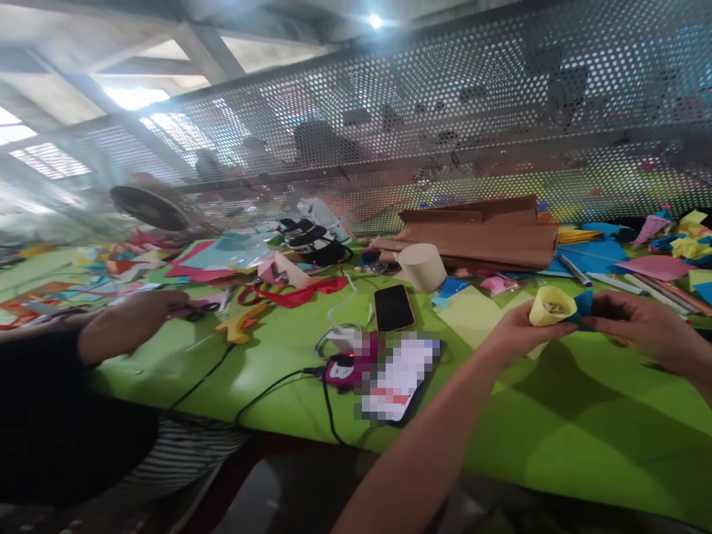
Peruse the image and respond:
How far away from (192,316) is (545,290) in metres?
0.857

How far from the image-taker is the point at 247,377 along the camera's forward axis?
518 millimetres

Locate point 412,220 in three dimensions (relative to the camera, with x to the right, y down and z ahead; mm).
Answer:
(154, -181, 678)

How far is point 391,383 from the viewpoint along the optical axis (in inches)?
14.34

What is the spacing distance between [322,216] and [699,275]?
35.32 inches

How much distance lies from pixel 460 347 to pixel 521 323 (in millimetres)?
142

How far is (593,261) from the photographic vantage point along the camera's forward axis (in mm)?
359

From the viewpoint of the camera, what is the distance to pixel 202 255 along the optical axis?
1075 mm

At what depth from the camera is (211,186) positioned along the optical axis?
37.66 inches

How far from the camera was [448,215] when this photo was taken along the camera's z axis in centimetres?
60.6

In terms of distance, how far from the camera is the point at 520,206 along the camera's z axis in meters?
0.487

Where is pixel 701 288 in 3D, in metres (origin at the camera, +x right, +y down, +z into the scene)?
(0.534, 0.047, 0.201)

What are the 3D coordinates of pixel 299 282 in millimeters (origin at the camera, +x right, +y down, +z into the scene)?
(-130, 51, 704)

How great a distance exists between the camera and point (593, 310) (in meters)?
0.200

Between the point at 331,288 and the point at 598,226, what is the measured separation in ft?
2.313

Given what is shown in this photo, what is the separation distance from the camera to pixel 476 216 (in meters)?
0.560

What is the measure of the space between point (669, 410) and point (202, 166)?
568.2cm

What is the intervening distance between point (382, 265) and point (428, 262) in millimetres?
210
